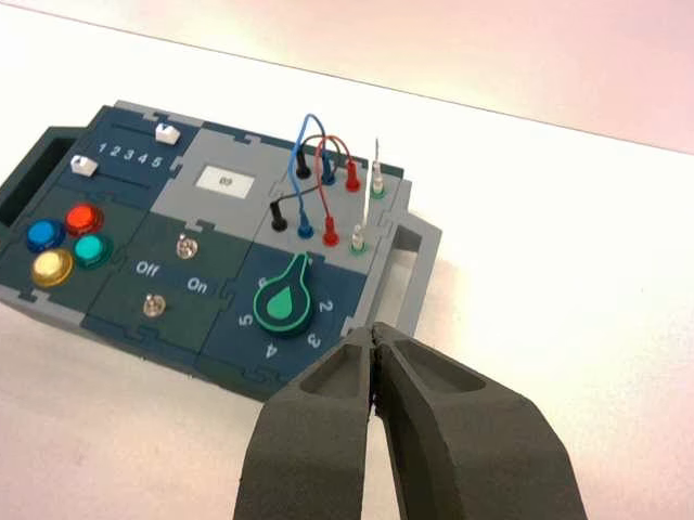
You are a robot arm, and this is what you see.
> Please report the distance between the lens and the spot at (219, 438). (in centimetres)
approximately 39.5 cm
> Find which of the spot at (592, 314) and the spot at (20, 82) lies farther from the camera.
the spot at (20, 82)
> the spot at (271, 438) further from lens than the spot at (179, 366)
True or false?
false
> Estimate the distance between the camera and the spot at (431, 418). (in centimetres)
approximately 8.0 cm
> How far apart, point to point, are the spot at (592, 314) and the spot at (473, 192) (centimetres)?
approximately 17.1 cm
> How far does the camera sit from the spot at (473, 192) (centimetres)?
approximately 50.2 cm
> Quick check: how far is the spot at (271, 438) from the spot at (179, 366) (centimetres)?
approximately 30.2 cm
